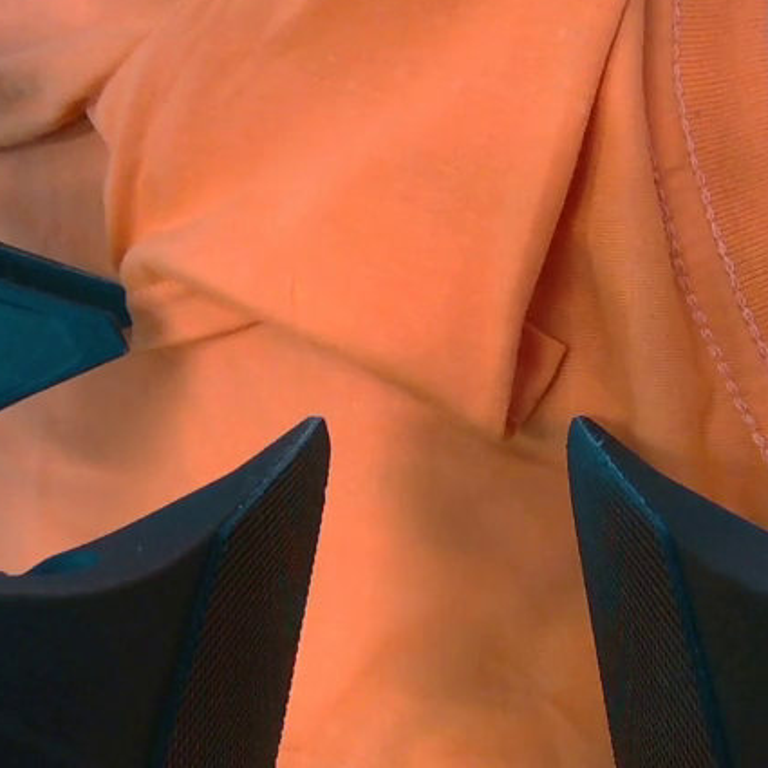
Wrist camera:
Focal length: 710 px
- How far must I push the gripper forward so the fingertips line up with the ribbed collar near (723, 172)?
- 28 mm.
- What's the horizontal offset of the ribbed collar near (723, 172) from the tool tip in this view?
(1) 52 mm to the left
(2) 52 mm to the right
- (2) 52 mm to the right
